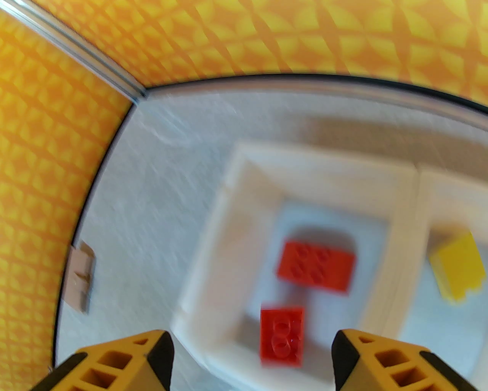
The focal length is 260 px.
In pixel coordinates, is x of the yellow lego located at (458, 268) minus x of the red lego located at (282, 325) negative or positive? Positive.
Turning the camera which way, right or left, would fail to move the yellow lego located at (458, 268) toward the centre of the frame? Left.
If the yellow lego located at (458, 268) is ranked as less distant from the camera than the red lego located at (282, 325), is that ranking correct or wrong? Correct.
